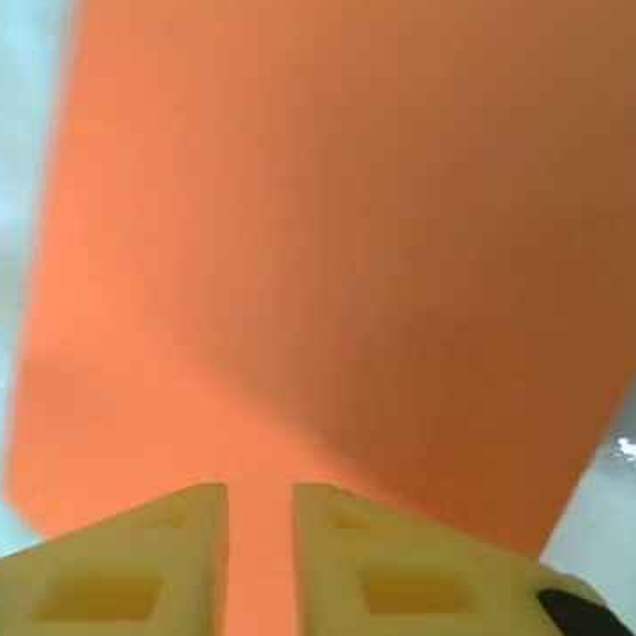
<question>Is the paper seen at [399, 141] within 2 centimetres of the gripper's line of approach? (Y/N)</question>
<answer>N</answer>
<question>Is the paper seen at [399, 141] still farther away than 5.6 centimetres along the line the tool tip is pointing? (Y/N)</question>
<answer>N</answer>
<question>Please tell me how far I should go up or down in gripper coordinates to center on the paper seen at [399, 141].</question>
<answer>up 4.4 centimetres</answer>
